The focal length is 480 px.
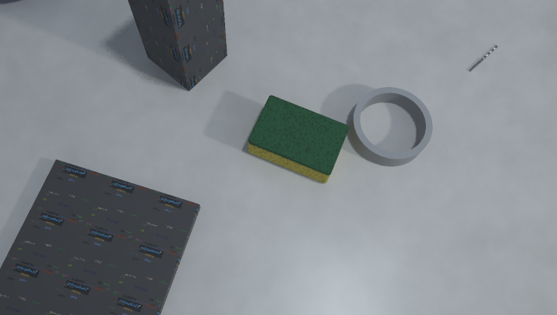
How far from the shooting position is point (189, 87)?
572 mm

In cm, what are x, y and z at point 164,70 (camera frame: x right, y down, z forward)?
(-13.9, -10.7, 58.3)

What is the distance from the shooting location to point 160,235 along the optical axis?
502 mm

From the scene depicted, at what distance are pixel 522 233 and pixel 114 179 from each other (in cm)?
45.5

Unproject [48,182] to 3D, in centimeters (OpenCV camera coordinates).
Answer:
(-25.0, 2.7, 51.5)

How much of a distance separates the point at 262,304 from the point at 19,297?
24.2cm

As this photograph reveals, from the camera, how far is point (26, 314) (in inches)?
18.34

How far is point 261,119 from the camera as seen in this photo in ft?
1.751

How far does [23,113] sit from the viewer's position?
557mm

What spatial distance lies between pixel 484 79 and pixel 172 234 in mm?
426

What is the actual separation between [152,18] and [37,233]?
9.94 inches

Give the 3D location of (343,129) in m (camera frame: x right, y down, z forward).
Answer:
(0.072, -0.032, 0.535)

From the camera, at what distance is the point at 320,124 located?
536 mm

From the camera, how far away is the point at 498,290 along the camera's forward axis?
515 mm

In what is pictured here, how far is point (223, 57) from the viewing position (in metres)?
0.595

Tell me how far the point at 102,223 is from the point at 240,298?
16.5 cm

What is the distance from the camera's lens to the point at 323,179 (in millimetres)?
537
